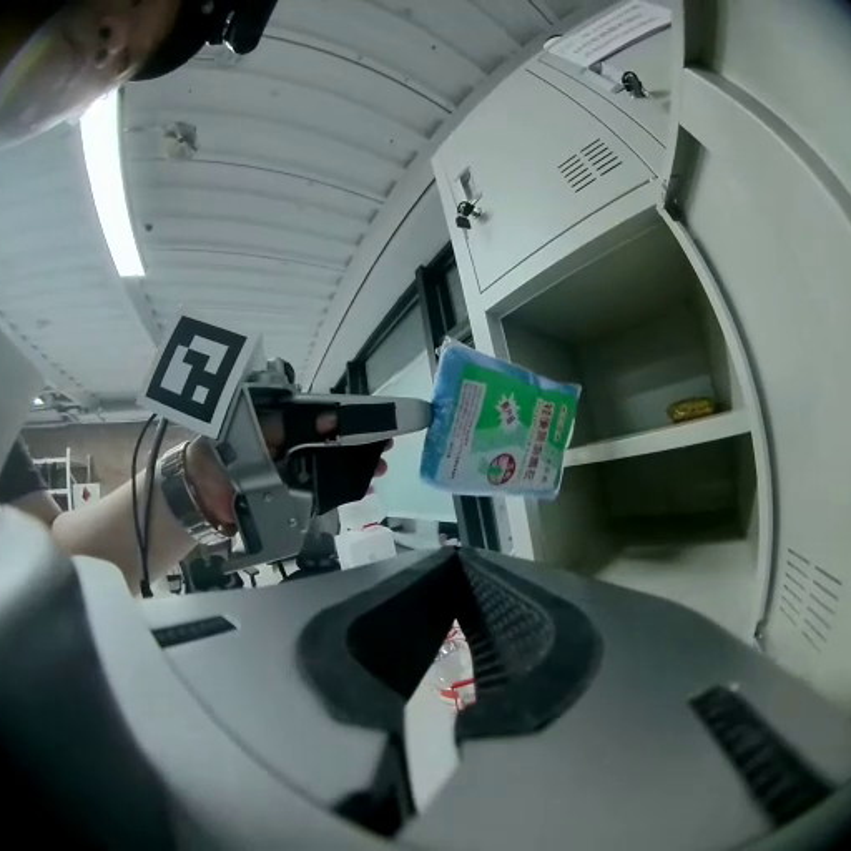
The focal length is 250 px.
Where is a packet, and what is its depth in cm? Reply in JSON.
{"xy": [499, 418], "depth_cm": 20.5}
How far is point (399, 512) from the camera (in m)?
2.254
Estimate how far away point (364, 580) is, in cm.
6.7
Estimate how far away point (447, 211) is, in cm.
38.7
